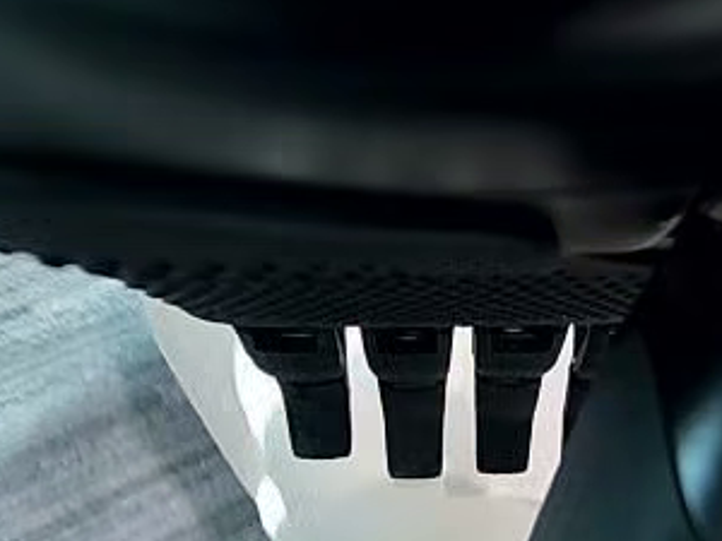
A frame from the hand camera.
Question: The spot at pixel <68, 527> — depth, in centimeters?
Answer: 64.0 cm

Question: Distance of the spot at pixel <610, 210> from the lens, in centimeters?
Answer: 6.1 cm

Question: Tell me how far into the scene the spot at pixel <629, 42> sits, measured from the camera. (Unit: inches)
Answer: 1.9 in

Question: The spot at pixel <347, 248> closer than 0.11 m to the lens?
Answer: Yes

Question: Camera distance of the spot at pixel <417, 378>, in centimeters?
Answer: 13.8 cm

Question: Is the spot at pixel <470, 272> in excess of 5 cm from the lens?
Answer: Yes

